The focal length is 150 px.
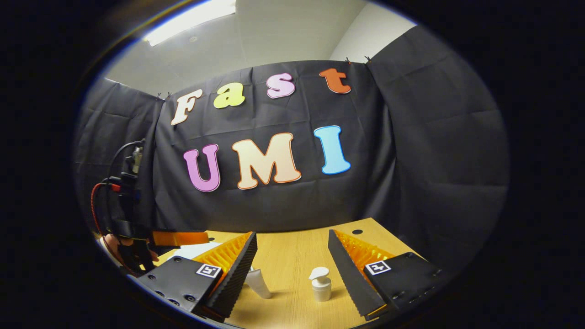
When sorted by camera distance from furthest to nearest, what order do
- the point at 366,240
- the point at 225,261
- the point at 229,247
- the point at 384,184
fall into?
the point at 384,184 → the point at 366,240 → the point at 229,247 → the point at 225,261

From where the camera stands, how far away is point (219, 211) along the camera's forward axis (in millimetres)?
802

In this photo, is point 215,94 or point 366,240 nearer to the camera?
point 366,240

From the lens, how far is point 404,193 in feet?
2.364

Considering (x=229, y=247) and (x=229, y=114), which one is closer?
(x=229, y=247)

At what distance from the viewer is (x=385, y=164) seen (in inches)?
30.73

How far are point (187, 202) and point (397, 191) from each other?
1.421m

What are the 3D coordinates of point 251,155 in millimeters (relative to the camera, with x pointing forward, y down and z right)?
(809, -89, -237)

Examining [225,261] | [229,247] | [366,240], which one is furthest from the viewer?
[366,240]

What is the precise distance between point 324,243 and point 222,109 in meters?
1.101

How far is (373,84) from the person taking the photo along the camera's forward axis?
0.818 m

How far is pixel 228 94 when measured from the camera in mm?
852

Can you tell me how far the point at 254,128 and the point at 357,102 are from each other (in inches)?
28.10

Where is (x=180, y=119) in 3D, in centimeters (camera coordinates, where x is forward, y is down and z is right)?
(80.3, -42.4, -84.6)

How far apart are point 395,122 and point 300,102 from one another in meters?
0.649

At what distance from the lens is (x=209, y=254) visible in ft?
0.274

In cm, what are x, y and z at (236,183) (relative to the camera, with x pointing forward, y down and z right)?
(79.7, 9.3, -32.7)

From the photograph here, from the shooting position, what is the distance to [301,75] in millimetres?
866

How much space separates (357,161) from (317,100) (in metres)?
0.502

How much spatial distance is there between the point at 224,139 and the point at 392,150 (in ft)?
3.520

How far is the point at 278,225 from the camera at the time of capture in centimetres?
80.5

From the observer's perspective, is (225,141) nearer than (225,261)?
No

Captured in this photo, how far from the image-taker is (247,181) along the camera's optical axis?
2.610 ft
